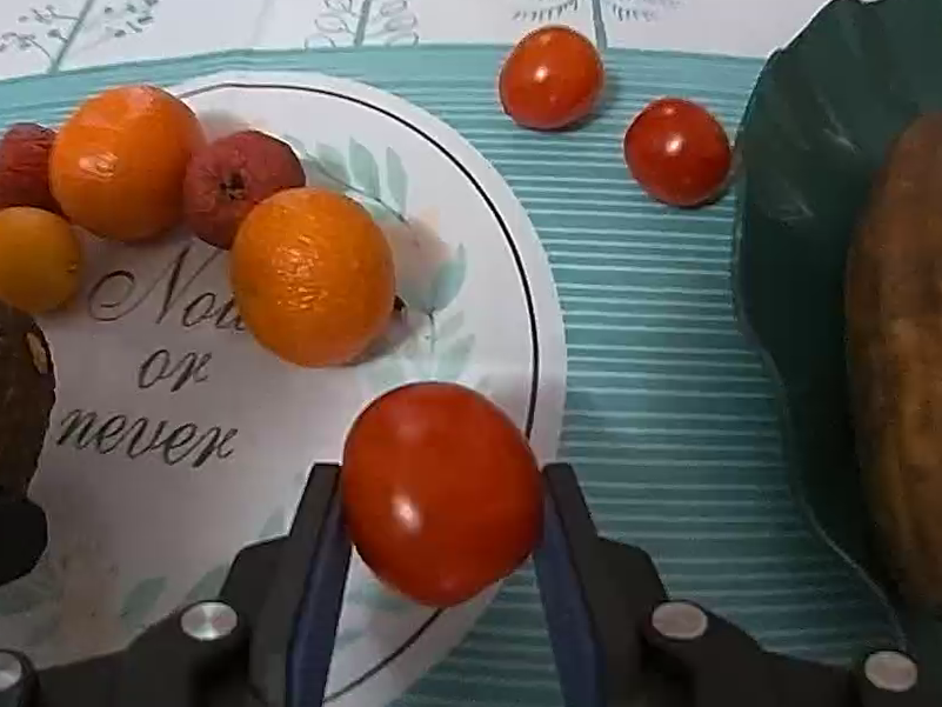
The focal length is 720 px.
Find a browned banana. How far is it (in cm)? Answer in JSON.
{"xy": [924, 358], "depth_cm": 11.6}
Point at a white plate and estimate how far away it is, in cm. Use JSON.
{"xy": [498, 218], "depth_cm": 18.9}
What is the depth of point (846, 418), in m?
0.13
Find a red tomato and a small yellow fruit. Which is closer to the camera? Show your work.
Red tomato: at (443, 488), depth ≈ 10.3 cm
Small yellow fruit: at (26, 259), depth ≈ 16.9 cm
Depths: 10.3 < 16.9
Closer to the camera: red tomato
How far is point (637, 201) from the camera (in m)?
0.19
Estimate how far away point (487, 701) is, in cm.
13.2
